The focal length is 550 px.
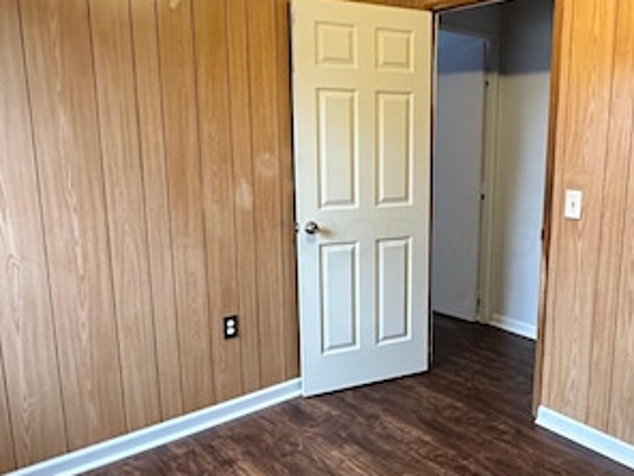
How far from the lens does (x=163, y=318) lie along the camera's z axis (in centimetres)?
264

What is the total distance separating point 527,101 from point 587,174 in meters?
1.54

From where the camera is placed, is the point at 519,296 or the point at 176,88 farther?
the point at 519,296

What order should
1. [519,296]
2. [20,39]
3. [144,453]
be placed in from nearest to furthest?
[20,39] → [144,453] → [519,296]

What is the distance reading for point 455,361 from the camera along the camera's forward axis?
3.41 m

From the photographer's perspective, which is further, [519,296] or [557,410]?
[519,296]

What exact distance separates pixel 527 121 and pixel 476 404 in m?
1.98

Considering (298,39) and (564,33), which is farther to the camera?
(298,39)

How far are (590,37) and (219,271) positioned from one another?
1983 millimetres

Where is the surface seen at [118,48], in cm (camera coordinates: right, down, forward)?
(-76, -76, 238)

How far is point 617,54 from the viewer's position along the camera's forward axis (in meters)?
2.11

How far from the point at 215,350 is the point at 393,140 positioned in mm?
1412

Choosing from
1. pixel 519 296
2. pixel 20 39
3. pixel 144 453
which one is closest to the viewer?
pixel 20 39

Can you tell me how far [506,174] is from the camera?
12.6ft

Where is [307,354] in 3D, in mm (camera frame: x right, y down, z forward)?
(-19, 624, 3003)

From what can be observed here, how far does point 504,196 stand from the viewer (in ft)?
12.7

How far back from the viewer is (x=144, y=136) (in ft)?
8.12

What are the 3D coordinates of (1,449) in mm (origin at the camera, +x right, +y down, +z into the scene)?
(-1172, 809, 2343)

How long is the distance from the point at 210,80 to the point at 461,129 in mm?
2078

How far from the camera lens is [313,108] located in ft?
9.18

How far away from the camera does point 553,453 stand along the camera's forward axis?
235 centimetres

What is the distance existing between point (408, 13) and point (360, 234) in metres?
1.20

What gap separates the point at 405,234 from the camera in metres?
3.09
